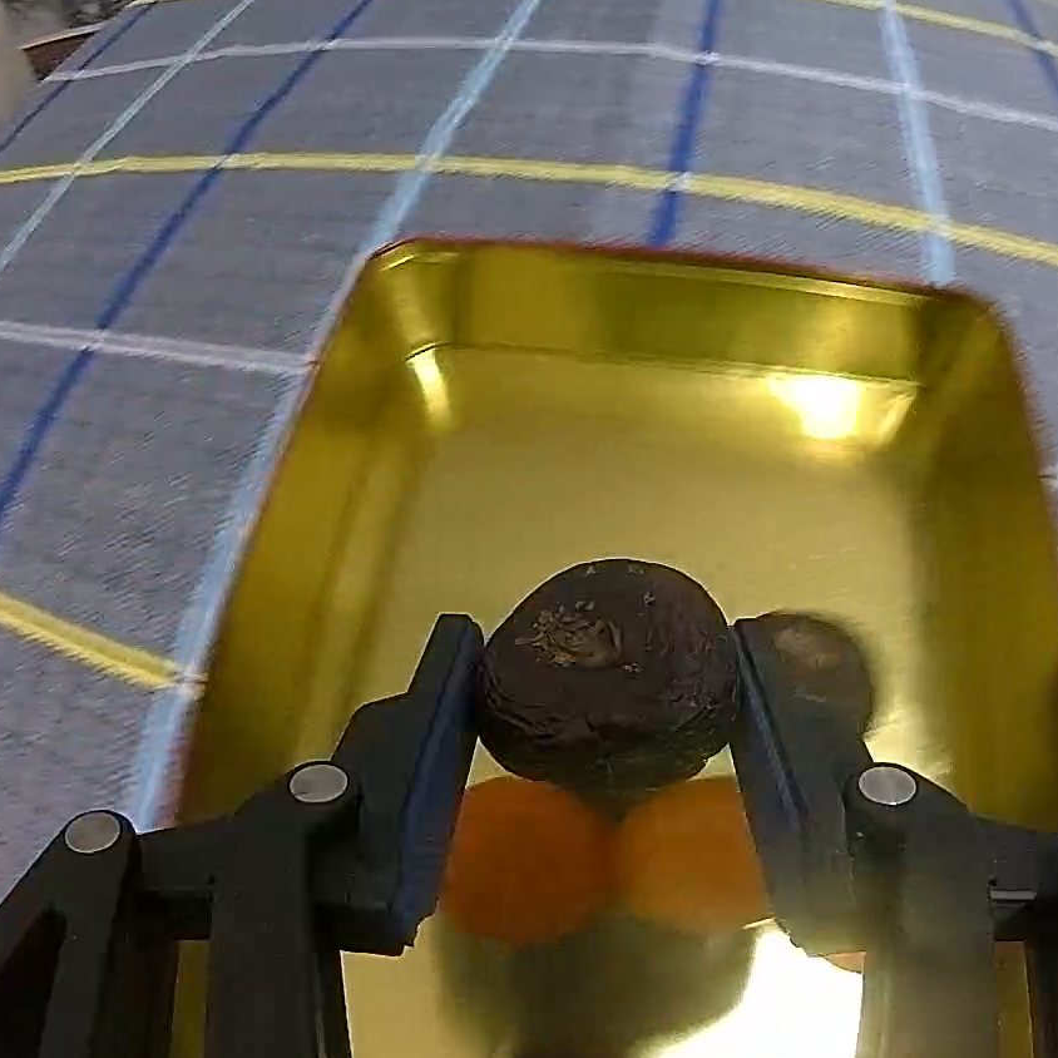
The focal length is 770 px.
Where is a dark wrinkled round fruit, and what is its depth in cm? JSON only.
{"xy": [606, 668], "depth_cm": 9.9}
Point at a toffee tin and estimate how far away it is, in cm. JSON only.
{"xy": [672, 342], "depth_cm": 22.3}
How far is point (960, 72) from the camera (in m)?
0.349
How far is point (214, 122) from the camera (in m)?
0.330
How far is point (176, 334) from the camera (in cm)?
25.0
